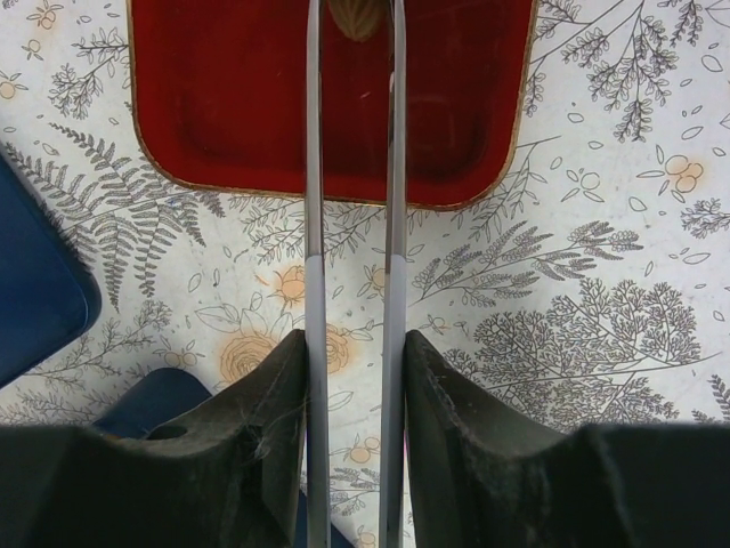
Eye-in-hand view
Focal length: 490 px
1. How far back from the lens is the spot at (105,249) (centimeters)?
About 26.2 cm from the camera.
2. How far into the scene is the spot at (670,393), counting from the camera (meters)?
Its depth is about 0.250 m.
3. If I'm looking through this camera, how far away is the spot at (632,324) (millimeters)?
Close to 242 mm.
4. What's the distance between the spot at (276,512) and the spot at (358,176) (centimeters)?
Just about 17.8 cm.
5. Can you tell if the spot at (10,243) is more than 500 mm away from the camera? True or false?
false
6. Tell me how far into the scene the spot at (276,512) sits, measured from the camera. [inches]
Around 2.9 in.
